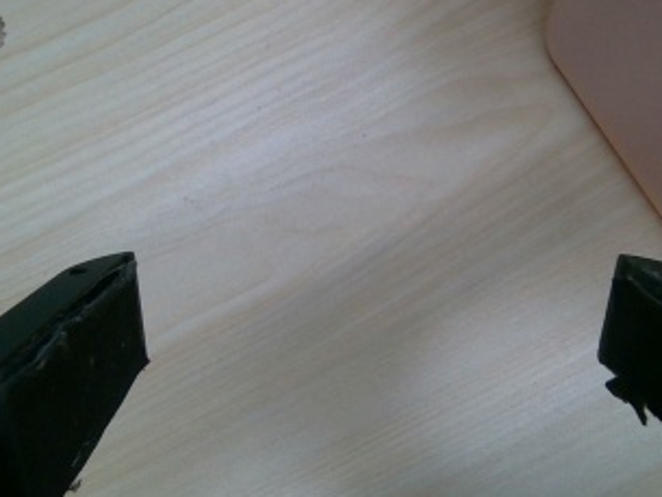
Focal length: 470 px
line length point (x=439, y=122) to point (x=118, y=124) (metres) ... 0.133
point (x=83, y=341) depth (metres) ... 0.071
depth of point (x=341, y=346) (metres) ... 0.180
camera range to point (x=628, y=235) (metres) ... 0.177
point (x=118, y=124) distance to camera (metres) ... 0.196
